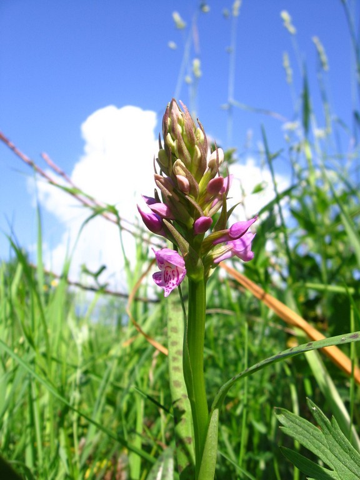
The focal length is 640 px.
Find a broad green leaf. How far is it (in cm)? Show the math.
Pixel: (180, 392)
Endpoints: (171, 295), (187, 479)
Span in pixels = √((187 − 171)² + (479 − 295)²) = 185 px
Actual span ≈ 6.8 cm
Distance from the camera = focal length × actual span ÷ span in pixels = 640 × 6.8 ÷ 185 = 23.5 cm
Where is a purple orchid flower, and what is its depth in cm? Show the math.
Pixel: (169, 270)
Endpoints: (169, 248), (169, 294)
Span in pixels = 294 − 248 = 46 px
Actual span ≈ 1.6 cm
Distance from the camera = focal length × actual span ÷ span in pixels = 640 × 1.6 ÷ 46 = 22.3 cm
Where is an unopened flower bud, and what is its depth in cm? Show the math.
Pixel: (152, 222)
Endpoints: (137, 205), (164, 234)
Span in pixels = √((164 − 137)² + (234 − 205)²) = 40 px
Actual span ≈ 1.4 cm
Distance from the camera = focal length × actual span ÷ span in pixels = 640 × 1.4 ÷ 40 = 22.4 cm
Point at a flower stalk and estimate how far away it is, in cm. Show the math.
Pixel: (194, 252)
Endpoints: (184, 105), (203, 477)
Span in pixels = √((203 − 184)² + (477 − 105)²) = 372 px
Actual span ≈ 13.0 cm
Distance from the camera = focal length × actual span ÷ span in pixels = 640 × 13.0 ÷ 372 = 22.4 cm
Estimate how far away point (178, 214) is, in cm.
22.4
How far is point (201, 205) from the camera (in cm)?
23.1
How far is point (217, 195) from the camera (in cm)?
23.0
